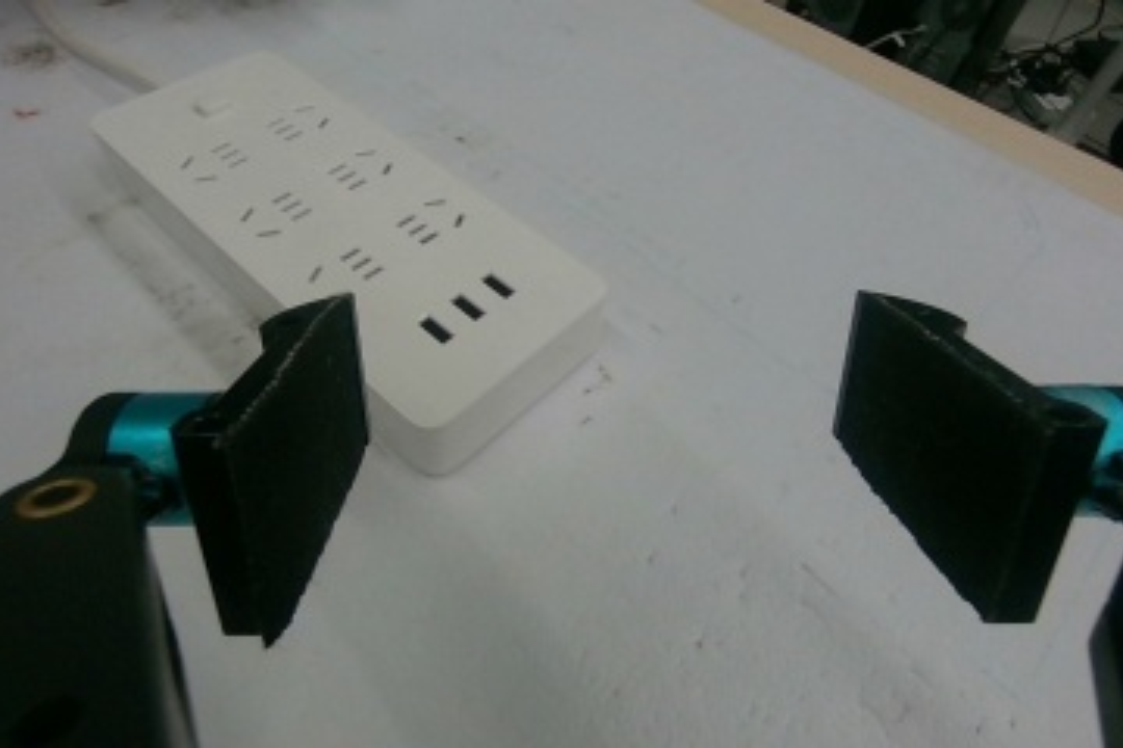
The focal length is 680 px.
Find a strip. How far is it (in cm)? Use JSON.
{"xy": [360, 254], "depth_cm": 23.8}
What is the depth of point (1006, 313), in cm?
27.9
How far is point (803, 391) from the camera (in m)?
0.250
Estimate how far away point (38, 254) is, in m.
0.270
